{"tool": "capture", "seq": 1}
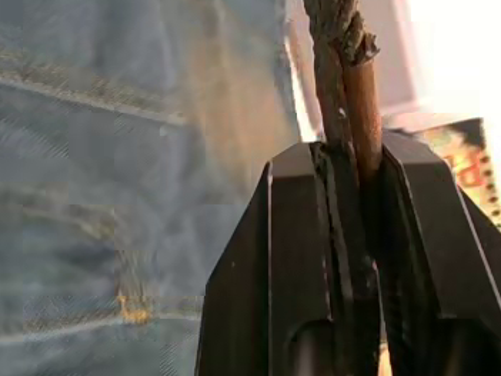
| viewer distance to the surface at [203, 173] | 12 inches |
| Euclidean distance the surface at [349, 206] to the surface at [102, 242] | 6 inches |
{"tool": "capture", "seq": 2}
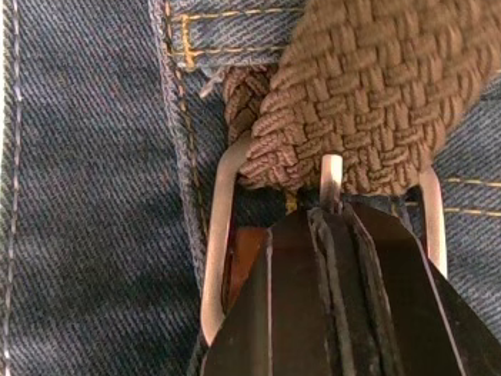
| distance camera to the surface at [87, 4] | 5 inches |
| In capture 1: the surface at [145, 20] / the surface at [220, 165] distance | 4 inches |
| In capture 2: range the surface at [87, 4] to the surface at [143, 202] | 2 inches |
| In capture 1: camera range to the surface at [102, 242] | 8 inches |
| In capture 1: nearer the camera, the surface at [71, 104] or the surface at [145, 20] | the surface at [71, 104] |
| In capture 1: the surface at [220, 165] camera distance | 13 inches |
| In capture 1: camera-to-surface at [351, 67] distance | 3 inches |
